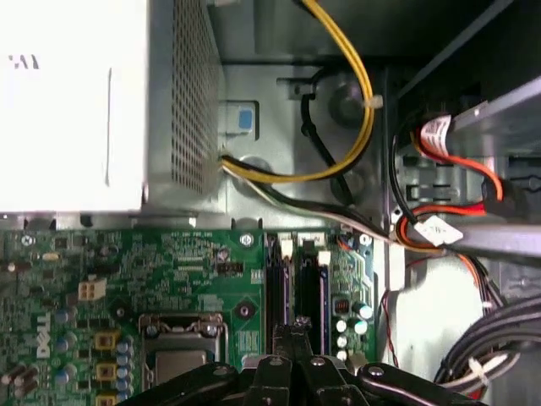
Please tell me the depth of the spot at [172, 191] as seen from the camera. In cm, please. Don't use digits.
eight centimetres
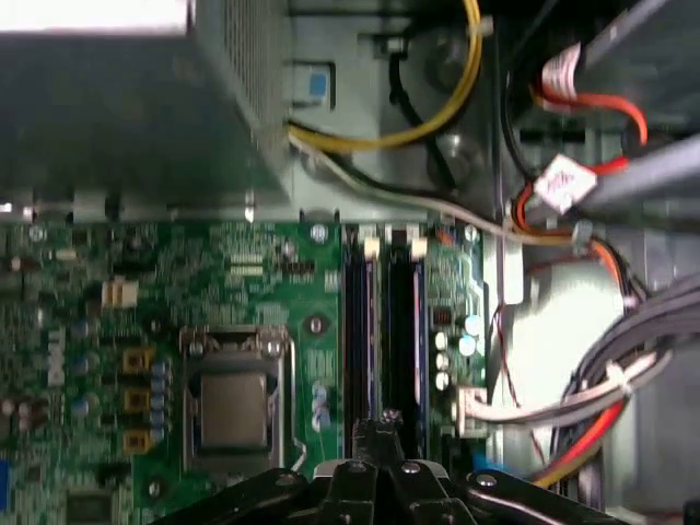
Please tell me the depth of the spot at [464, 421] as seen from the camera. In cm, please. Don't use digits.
eighteen centimetres
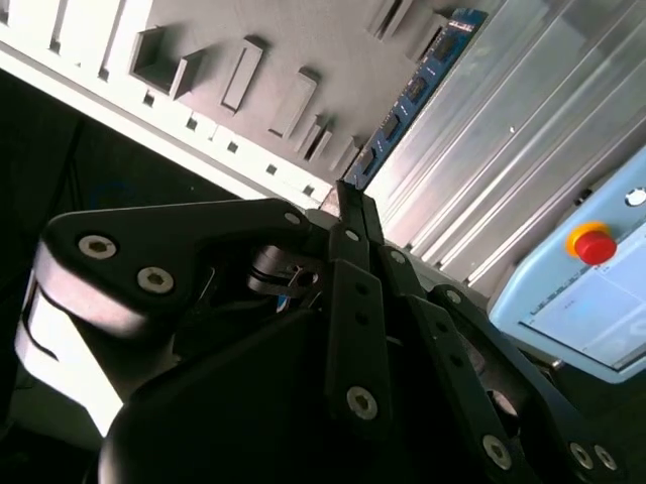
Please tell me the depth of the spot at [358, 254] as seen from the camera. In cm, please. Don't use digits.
twelve centimetres
